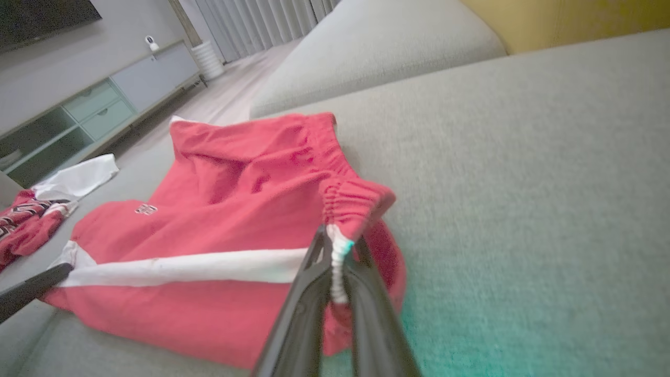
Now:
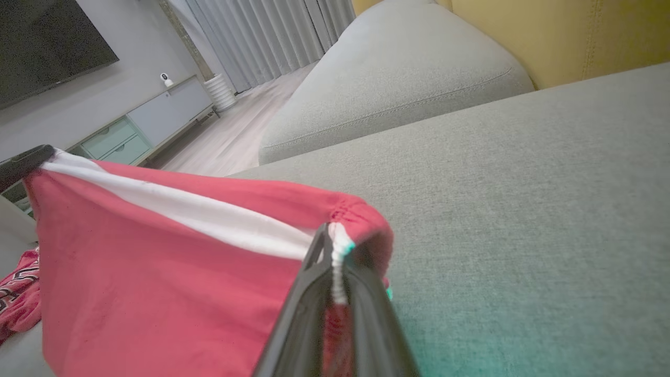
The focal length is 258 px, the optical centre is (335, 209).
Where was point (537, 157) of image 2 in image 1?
[485, 97]
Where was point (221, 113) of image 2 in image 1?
[208, 83]
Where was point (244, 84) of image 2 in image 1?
[234, 53]
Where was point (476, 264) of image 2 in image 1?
[424, 164]
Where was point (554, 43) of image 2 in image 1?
[527, 19]
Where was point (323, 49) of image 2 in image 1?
[317, 20]
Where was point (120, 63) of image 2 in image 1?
[102, 21]
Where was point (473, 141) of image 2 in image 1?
[439, 89]
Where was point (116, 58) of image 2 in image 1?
[98, 16]
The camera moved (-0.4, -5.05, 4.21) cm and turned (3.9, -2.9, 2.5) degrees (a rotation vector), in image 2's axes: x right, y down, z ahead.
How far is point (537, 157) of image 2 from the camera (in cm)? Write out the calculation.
Same point in image 1: (485, 97)
Lens distortion: small
With the camera's turn undone = (485, 97) rotated by (-3.9, 2.9, -2.5) degrees = (494, 108)
Shift in y = 108 - 157 = -49 px
Pixels from centre = 108 - 209 = -101 px
Depth = (focal length · move down - pixels from centre · move ahead) / shift = (258 · (-5.05) - (-101) · 4.21) / (-49) = (-1302.9 - (-425.21)) / (-49) = -877.69 / (-49) = 17.9 cm
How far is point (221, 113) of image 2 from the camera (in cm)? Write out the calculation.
Same point in image 1: (208, 83)
Lens distortion: small
With the camera's turn undone = (208, 83) rotated by (-3.9, 2.9, -2.5) degrees = (223, 112)
Shift in x = 223 - 221 = 2 px, too small to triangulate
Depth ≈ 310.3 cm
